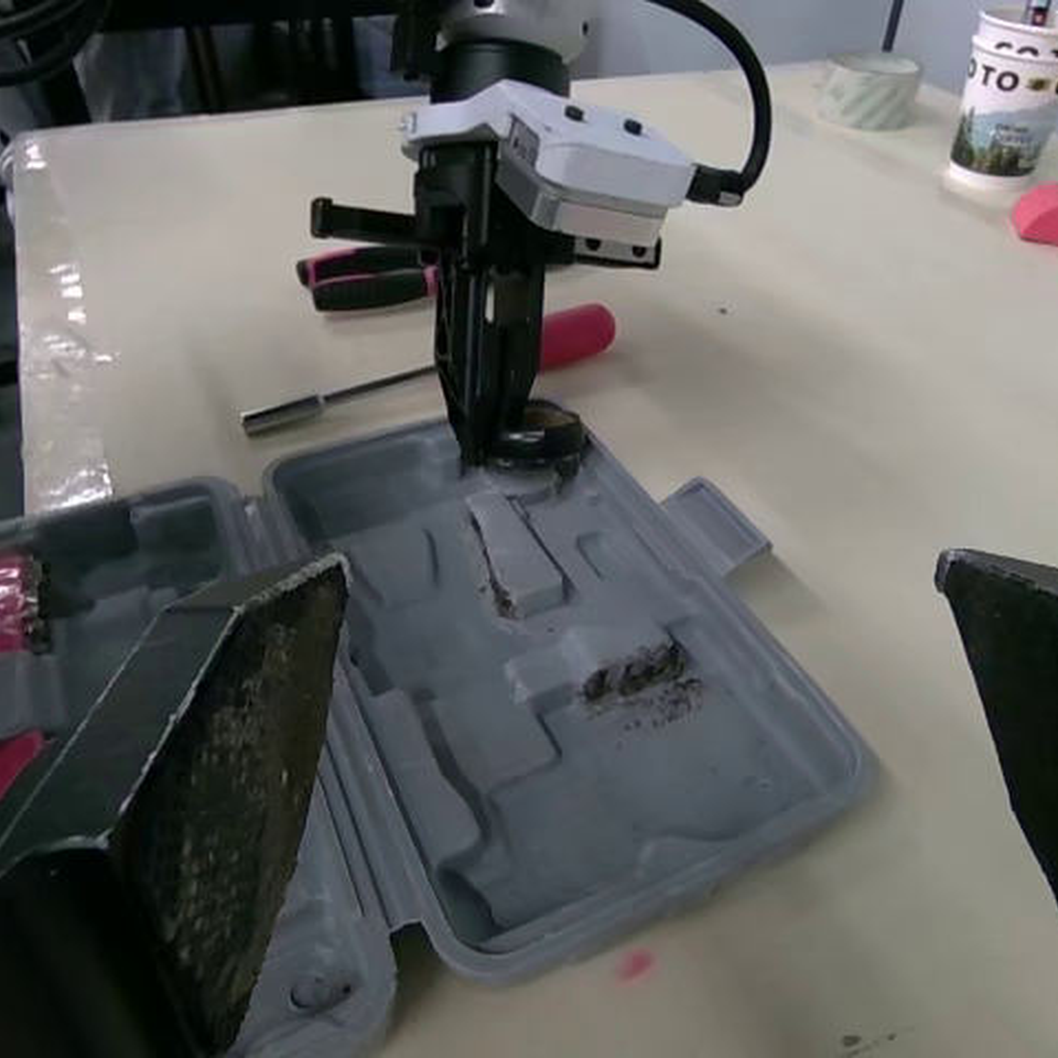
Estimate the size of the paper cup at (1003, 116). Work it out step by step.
True span ≈ 5.7 cm
Opposite edges: (961, 108), (1054, 126)
Apparent span = √((1054 - 961)² + (126 - 108)²) = 95 px
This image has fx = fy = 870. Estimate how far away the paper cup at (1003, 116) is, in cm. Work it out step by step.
Distance from the camera = focal length · true span / apparent span = 870 · 5.7 / 95 = 52.2 cm
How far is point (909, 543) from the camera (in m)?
0.307
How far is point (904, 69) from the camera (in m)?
0.656
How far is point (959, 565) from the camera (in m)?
0.097
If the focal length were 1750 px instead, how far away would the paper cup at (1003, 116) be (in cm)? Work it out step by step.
Distance from the camera = focal length · true span / apparent span = 1750 · 5.7 / 95 = 105.0 cm
